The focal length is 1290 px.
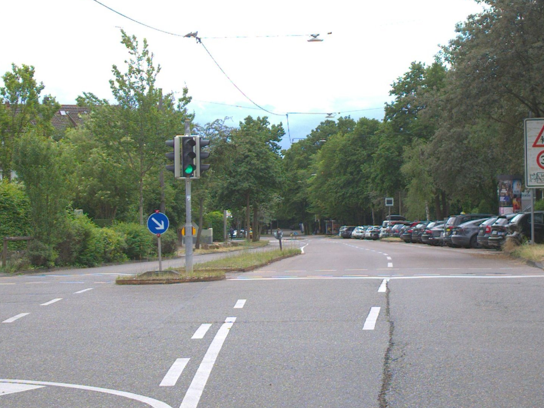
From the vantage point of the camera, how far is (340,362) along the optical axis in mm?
10829

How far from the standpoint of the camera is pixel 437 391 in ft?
30.8

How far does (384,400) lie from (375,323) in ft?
16.3

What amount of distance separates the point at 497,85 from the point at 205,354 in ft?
86.3

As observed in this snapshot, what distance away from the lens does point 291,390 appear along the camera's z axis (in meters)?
9.47

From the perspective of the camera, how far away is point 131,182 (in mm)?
49275

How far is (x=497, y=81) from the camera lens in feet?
122

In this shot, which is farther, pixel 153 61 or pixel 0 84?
pixel 0 84

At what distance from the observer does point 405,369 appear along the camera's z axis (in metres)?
10.6

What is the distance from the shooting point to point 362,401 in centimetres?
899

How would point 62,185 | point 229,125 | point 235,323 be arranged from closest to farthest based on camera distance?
point 235,323
point 62,185
point 229,125

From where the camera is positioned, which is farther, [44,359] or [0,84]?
[0,84]

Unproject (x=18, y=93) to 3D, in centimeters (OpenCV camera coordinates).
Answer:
(-1308, -566, 6634)

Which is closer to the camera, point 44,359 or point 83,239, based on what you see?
point 44,359

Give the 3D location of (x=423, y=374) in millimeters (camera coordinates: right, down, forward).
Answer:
(1215, 1359, 10399)

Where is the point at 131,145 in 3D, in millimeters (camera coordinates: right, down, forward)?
(-5352, -2196, 48952)

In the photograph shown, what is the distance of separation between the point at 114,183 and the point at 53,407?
49.6 metres

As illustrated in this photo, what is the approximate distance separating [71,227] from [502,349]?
2505 cm

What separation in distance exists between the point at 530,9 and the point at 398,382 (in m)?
26.7

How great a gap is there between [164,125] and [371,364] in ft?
123

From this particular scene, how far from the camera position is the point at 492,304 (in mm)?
16359

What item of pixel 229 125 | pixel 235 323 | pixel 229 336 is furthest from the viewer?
pixel 229 125

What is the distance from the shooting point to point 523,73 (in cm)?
3656
